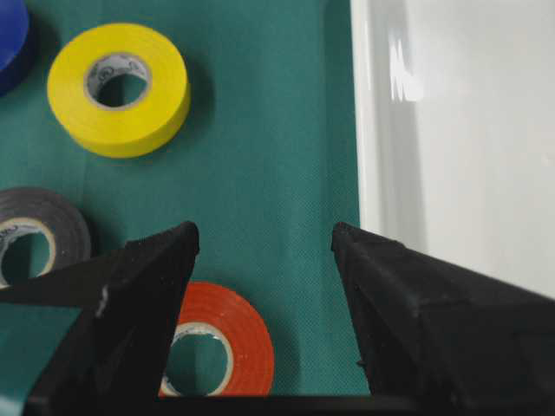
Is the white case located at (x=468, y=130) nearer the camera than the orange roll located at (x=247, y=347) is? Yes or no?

no

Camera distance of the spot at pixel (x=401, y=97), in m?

0.32m

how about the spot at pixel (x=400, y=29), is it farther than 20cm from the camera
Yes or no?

yes

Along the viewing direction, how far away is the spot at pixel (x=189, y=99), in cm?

31cm

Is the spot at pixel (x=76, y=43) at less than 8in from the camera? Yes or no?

no

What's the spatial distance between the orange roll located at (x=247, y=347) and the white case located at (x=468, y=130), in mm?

171mm

